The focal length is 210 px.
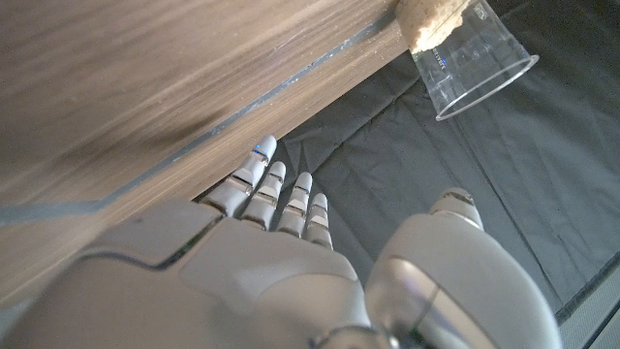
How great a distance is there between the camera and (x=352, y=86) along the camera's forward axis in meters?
0.493

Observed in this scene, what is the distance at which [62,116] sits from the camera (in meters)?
0.096

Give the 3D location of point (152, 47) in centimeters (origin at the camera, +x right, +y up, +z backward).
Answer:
(-7.1, 5.5, -9.5)

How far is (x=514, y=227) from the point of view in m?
0.604

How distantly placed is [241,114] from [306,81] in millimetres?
91

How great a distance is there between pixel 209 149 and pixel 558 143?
91.9cm

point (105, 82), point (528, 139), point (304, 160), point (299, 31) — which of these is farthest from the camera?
point (528, 139)

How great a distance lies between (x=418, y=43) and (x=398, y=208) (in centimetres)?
39.6

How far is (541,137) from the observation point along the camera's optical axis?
24.36 inches

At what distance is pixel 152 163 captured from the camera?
191mm

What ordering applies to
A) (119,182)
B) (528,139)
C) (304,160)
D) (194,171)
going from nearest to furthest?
(119,182), (194,171), (304,160), (528,139)

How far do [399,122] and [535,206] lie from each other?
0.469 m

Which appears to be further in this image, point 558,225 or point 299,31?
point 558,225

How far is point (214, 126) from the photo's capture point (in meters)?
0.204

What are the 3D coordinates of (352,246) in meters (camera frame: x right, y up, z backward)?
(0.095, -0.149, -0.537)

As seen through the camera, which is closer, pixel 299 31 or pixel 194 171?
pixel 299 31

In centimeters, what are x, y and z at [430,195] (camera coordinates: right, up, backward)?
(30.6, -3.2, -56.5)

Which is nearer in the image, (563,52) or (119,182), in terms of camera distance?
(119,182)

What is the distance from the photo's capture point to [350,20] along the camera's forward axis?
19.3cm

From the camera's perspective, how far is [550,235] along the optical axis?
624 mm

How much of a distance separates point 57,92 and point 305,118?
1.354 ft

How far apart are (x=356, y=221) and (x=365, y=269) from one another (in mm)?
117

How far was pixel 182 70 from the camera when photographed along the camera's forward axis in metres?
0.118
